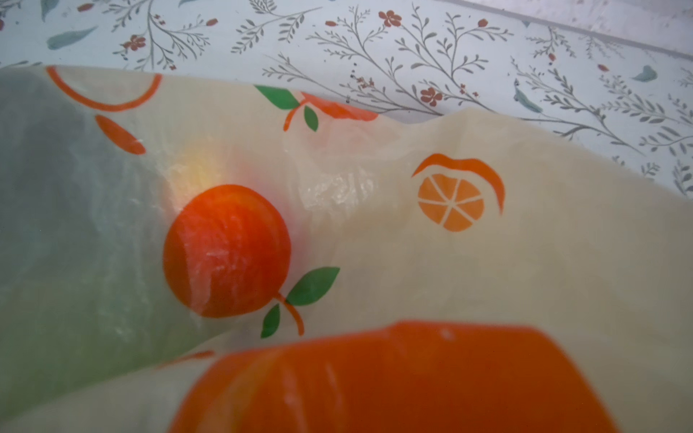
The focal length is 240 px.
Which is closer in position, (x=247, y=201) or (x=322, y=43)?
(x=247, y=201)

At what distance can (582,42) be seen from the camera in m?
0.209

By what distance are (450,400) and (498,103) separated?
18.3 cm

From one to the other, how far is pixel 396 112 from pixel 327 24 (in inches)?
3.52

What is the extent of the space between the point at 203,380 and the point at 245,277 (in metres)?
0.060

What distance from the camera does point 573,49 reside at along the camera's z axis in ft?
0.672

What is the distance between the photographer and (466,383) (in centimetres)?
7.1

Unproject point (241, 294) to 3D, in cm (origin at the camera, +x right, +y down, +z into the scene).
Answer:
(-5.2, 4.0, 12.4)

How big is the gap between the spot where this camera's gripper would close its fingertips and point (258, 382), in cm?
3.7

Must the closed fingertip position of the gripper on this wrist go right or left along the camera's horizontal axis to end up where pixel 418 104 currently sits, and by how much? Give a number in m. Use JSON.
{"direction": "right", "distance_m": 0.052}

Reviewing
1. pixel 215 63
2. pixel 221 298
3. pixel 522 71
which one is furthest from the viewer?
pixel 522 71

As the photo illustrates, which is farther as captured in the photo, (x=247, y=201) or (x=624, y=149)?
(x=624, y=149)

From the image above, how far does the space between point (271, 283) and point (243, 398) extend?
0.162ft

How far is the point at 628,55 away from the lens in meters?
0.209

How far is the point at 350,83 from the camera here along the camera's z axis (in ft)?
0.563

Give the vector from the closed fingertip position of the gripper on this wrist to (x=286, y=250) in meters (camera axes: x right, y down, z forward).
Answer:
(-0.032, -0.031, 0.037)

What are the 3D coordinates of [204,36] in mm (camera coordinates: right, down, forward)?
(-99, -117, 174)

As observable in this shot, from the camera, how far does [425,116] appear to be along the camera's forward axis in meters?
0.168

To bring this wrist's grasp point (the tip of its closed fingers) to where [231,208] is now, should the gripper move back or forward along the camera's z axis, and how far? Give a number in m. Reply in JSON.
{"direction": "forward", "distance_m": 0.038}

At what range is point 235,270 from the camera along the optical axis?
0.126 m

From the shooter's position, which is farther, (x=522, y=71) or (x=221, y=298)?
(x=522, y=71)

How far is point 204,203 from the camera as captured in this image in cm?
13.4

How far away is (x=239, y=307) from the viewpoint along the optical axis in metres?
0.123

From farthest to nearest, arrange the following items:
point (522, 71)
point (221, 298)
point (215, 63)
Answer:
point (522, 71) > point (215, 63) > point (221, 298)

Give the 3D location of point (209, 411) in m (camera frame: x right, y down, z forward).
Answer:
(-0.037, 0.051, 0.066)

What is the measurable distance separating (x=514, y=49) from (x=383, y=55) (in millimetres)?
112

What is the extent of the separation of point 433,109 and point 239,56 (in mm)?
141
